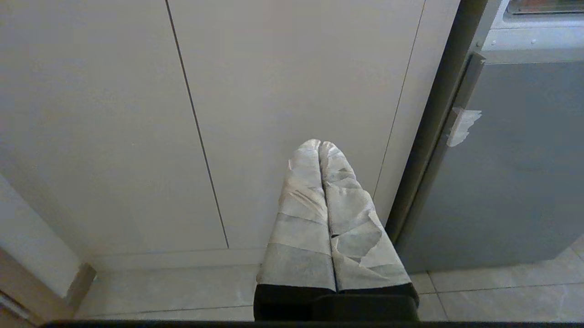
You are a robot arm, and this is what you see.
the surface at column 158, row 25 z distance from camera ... 0.537 m
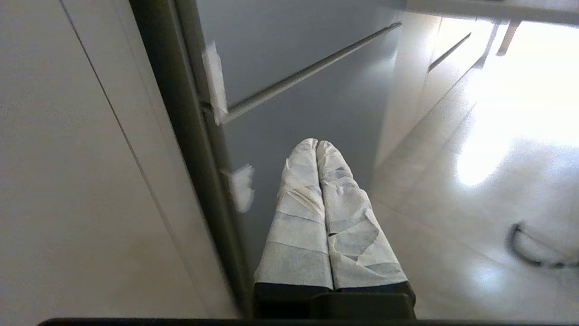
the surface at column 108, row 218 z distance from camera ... 0.431 m
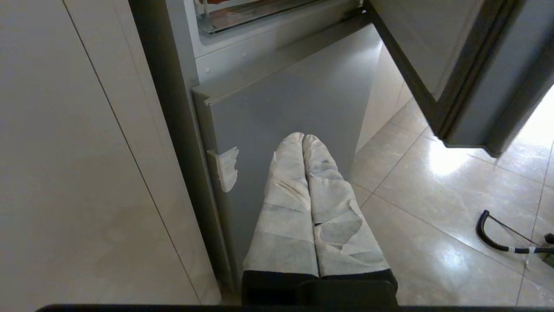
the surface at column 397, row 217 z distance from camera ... 1.310 m
